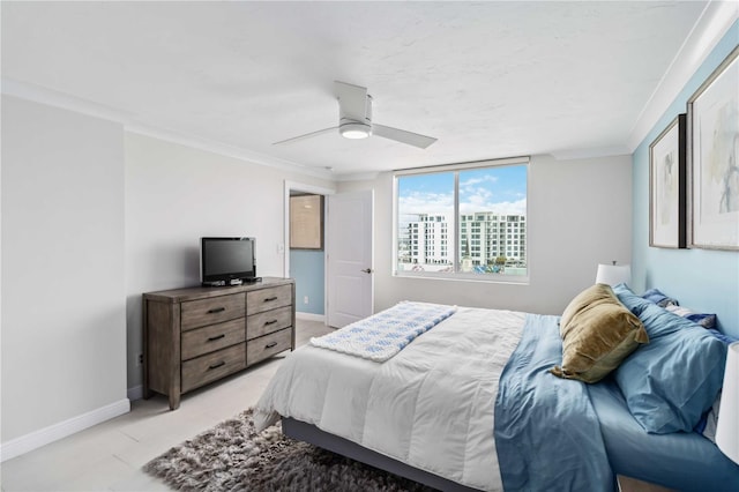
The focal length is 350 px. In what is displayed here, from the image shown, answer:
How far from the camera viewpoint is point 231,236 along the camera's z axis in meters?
3.91

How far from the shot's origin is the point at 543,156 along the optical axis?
4.09 m

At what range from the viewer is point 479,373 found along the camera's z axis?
181 cm

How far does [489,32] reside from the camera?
5.46 ft

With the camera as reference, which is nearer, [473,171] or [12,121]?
[12,121]

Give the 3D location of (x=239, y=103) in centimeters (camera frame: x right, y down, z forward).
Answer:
(-96, -105, 255)

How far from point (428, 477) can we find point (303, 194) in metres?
4.94

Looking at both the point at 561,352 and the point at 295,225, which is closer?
the point at 561,352

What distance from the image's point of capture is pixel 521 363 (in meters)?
1.96

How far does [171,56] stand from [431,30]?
4.57 ft

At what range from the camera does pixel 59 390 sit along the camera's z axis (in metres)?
2.41

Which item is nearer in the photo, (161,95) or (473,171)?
(161,95)

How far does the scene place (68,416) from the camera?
2455 millimetres

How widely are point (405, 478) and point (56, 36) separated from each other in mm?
2922

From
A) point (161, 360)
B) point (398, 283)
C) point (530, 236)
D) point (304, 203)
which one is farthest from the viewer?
point (304, 203)

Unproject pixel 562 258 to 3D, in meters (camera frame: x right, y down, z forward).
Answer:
(2.25, 0.14, 4.01)

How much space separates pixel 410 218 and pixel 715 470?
413cm

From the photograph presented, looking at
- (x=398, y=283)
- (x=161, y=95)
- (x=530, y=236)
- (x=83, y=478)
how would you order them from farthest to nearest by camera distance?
(x=398, y=283) → (x=530, y=236) → (x=161, y=95) → (x=83, y=478)

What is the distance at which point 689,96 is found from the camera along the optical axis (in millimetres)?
1961

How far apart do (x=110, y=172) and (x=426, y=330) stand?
8.96 feet

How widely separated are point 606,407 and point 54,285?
3358 mm

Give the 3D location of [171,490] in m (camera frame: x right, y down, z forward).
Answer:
(-1.09, 1.34, 1.90)

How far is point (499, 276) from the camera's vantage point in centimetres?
449
